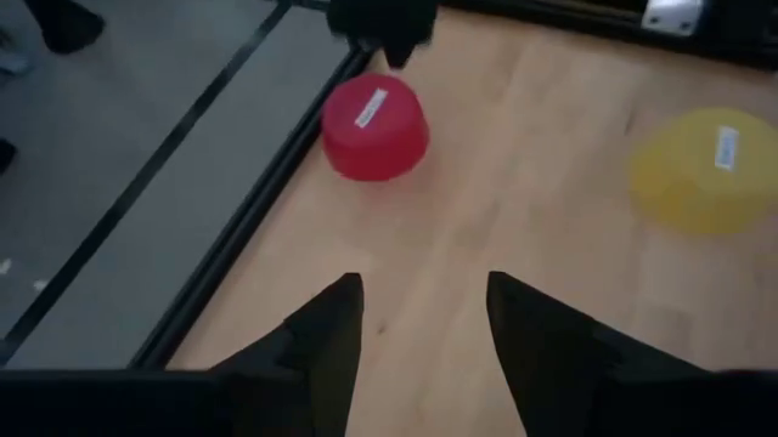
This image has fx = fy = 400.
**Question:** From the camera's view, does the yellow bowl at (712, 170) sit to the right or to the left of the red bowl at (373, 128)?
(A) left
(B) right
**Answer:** (B)

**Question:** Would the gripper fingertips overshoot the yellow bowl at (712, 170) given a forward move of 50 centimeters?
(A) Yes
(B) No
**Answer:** (A)

